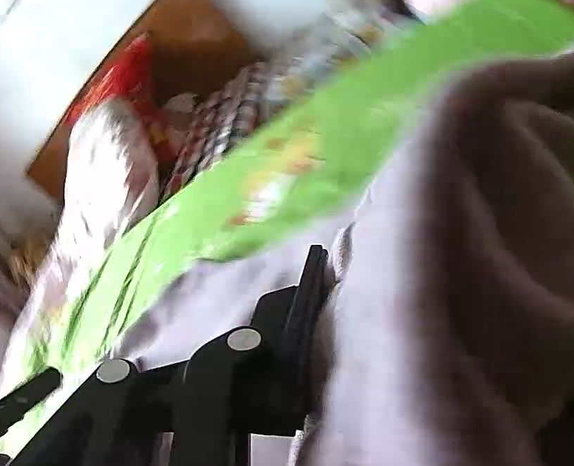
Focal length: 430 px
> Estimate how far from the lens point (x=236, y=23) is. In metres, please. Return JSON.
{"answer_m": 1.52}
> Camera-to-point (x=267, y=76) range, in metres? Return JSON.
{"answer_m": 1.45}
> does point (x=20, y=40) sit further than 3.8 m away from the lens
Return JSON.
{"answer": false}
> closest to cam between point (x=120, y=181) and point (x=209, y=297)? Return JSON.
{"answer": "point (x=209, y=297)"}
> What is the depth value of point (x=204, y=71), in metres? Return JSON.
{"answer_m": 1.64}
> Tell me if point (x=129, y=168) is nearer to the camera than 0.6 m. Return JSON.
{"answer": false}
